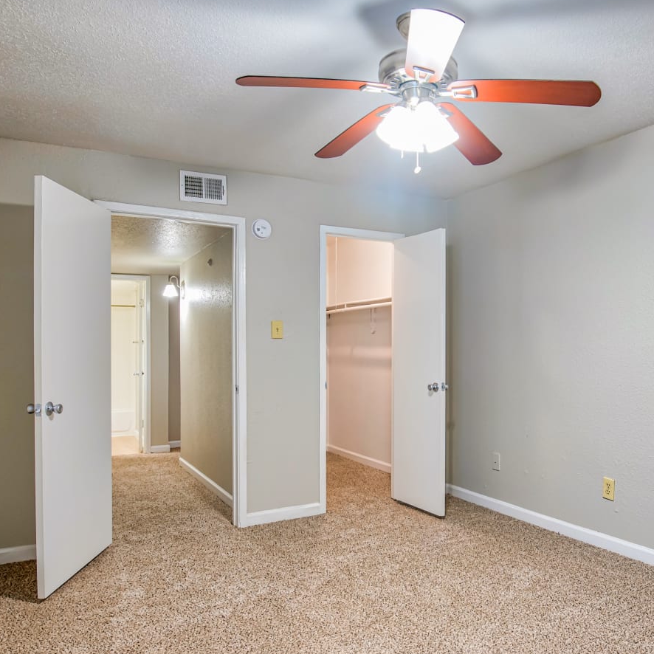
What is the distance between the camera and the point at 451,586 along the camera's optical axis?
2.58m

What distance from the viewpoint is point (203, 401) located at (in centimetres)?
469

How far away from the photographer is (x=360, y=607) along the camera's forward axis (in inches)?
93.8

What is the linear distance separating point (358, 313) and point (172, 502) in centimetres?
243

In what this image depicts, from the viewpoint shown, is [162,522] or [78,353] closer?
[78,353]

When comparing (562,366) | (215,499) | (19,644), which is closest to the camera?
(19,644)

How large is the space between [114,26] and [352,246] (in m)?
3.61

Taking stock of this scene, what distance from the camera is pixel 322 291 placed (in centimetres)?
374

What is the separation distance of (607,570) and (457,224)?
248 cm

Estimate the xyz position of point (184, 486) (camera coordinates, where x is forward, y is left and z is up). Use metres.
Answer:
(4.54, 1.21, -1.34)

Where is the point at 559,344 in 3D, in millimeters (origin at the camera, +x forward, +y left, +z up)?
(3317, -1413, -104)

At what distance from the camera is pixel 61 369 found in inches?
102

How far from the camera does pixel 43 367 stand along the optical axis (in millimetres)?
2432

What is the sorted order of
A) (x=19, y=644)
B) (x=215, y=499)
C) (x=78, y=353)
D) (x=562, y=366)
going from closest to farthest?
(x=19, y=644) → (x=78, y=353) → (x=562, y=366) → (x=215, y=499)

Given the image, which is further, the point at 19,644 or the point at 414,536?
the point at 414,536

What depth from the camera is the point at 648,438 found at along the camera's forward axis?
2.84 m

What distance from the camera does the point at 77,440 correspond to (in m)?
2.74

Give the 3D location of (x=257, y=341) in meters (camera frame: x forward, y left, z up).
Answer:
(3.50, 0.46, -0.09)

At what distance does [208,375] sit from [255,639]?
8.64ft

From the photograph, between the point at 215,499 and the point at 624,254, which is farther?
the point at 215,499

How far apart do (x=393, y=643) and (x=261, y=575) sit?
0.84m

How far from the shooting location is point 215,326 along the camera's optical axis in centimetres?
438

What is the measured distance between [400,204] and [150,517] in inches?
112
